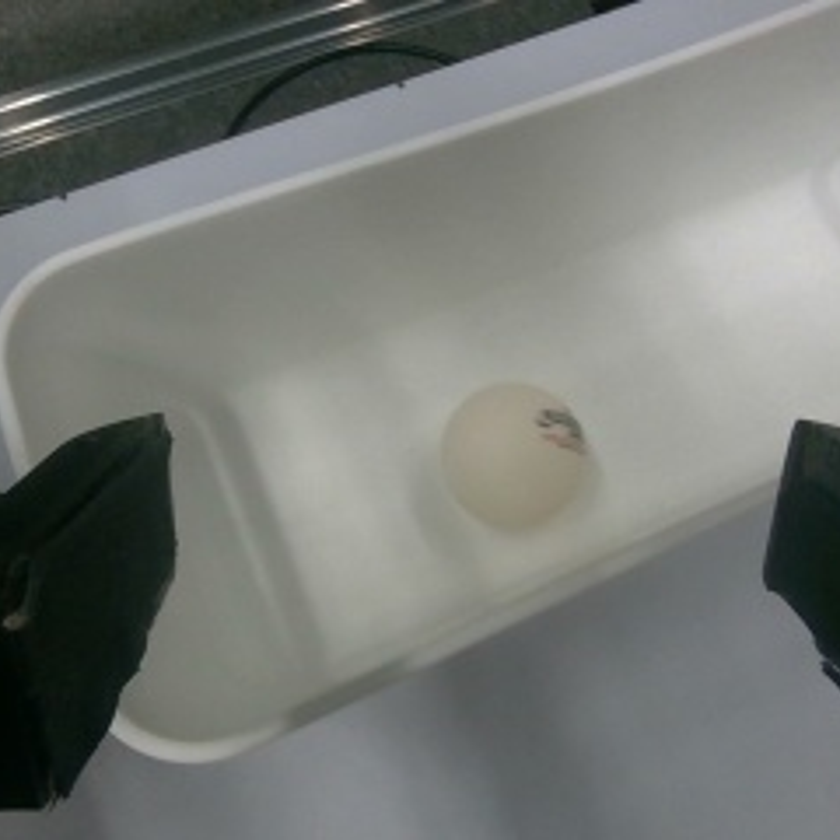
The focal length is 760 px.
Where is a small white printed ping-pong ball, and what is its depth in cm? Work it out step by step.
Location: (516, 460)
Opposite edges: (442, 455), (586, 455)
Span in the image = 586 - 442 = 144 px
True span ≈ 4.4 cm
Distance from the camera = focal length * true span / span in the image = 760 * 4.4 / 144 = 23.2 cm
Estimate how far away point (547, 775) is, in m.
0.212
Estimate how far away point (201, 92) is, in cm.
112.4
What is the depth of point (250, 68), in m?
1.125
